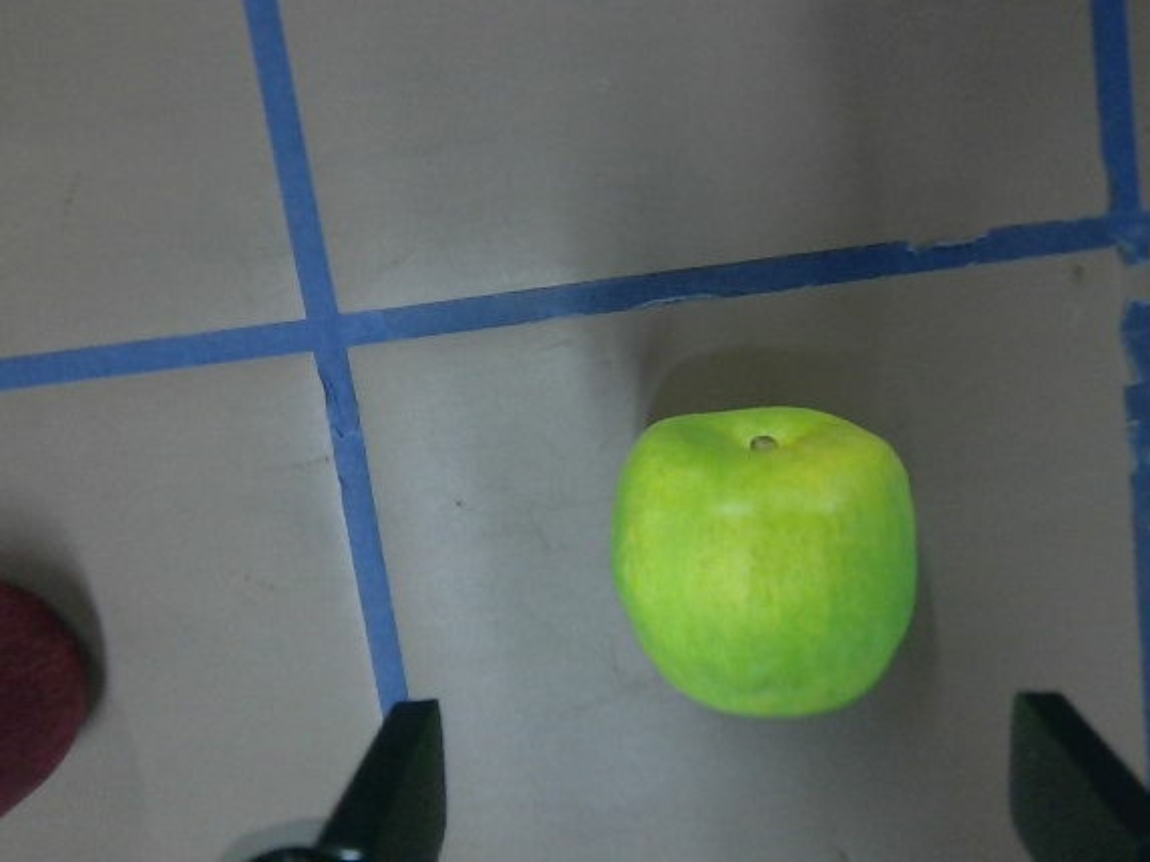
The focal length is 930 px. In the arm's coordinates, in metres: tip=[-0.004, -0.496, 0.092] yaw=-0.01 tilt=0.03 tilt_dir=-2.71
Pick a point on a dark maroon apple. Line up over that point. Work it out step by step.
Dark maroon apple: at (43, 662)
Going straight down, the gripper lands at: (712, 605)
Error right in the image ≈ -0.202 m
Error up in the image ≈ -0.037 m
Image right, in the arm's axes = (cos(yaw), sin(yaw)) = (cos(-0.01), sin(-0.01)) = (1.000, -0.010)
Image up, in the arm's axes = (-sin(yaw), cos(yaw)) = (0.010, 1.000)
Move = error right × image right + error up × image up = -0.202 × (1.000, -0.010) + (-0.037) × (0.010, 1.000) = (-0.202, -0.035) m
Goal = tip + move = (-0.004, -0.496) + (-0.202, -0.035) = (-0.206, -0.531) m
Distance to move = √((-0.202)² + (-0.035)²) = 0.205 m
Lined up to begin with (within 0.02 m)? 0.205 ≥ 0.02, so no
